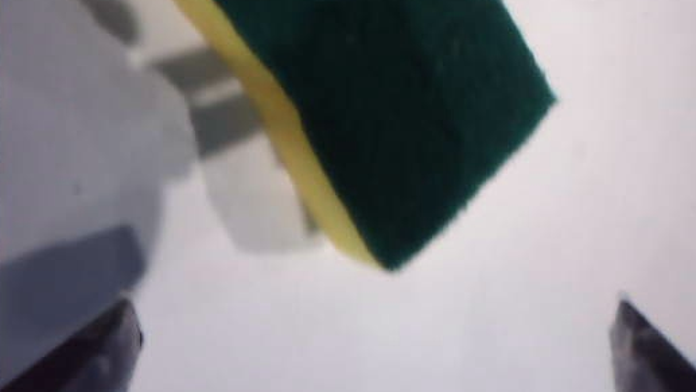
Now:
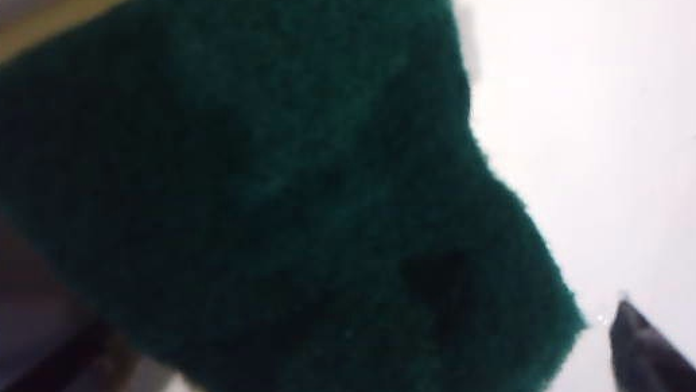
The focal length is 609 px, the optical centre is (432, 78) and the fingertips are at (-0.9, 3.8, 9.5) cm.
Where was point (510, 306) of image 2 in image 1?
[497, 69]
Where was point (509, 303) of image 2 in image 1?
[496, 67]
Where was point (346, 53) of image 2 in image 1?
out of view
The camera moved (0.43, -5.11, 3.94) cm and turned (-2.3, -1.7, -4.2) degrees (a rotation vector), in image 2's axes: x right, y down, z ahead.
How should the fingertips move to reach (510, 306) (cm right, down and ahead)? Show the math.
Same point in image 1: (497, 69)
Lens distortion: small
Without the rotation = (497, 69) rotated by (2.3, 1.7, 4.2) degrees = (517, 50)
Shift in y = 50 − 306 = -256 px
Pixels from centre = 50 − 78 = -28 px
Depth = (focal length × move down − pixels from centre × move ahead) / shift = (609 × (-5.11) − (-28) × 3.94) / (-256) = (-3111.99 − (-110.32)) / (-256) = -3001.67 / (-256) = 11.7 cm
Right of the camera = (x − centre x) × depth / focal length = (510 − 432) × 11.7 / 609 = 1.5 cm
Down from the camera = (y − centre y) × depth / focal length = (306 − 78) × 11.7 / 609 = 4.4 cm
Offset = (right, down, depth) − fingertips = (1.5, 4.4, 11.7) − (-0.9, 3.8, 9.5) = (2.4, 0.6, 2.2) cm
Between the fingers? no
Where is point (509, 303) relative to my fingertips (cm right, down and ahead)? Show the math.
Same point in image 1: (496, 67)
Lens distortion: small
Without the rotation = (496, 67) rotated by (2.3, 1.7, 4.2) degrees = (516, 48)
Shift in y = 48 − 303 = -255 px
Pixels from centre = 48 − 78 = -30 px
Depth = (focal length × move down − pixels from centre × move ahead) / shift = (609 × (-5.11) − (-30) × 3.94) / (-255) = (-3111.99 − (-118.2)) / (-255) = -2993.79 / (-255) = 11.7 cm
Right of the camera = (x − centre x) × depth / focal length = (509 − 432) × 11.7 / 609 = 1.5 cm
Down from the camera = (y − centre y) × depth / focal length = (303 − 78) × 11.7 / 609 = 4.3 cm
Offset = (right, down, depth) − fingertips = (1.5, 4.3, 11.7) − (-0.9, 3.8, 9.5) = (2.4, 0.5, 2.2) cm
Between the fingers? no
